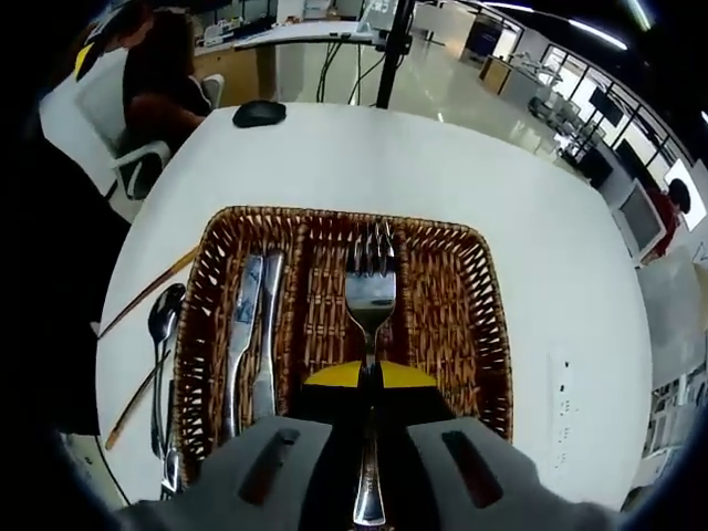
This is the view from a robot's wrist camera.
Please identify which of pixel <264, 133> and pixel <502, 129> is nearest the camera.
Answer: pixel <264, 133>
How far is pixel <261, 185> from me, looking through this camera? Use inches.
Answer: ~10.3 in
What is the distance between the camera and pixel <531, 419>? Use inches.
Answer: ~6.8 in
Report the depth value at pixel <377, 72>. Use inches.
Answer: ~103.5 in
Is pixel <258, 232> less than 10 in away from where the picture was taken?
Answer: yes
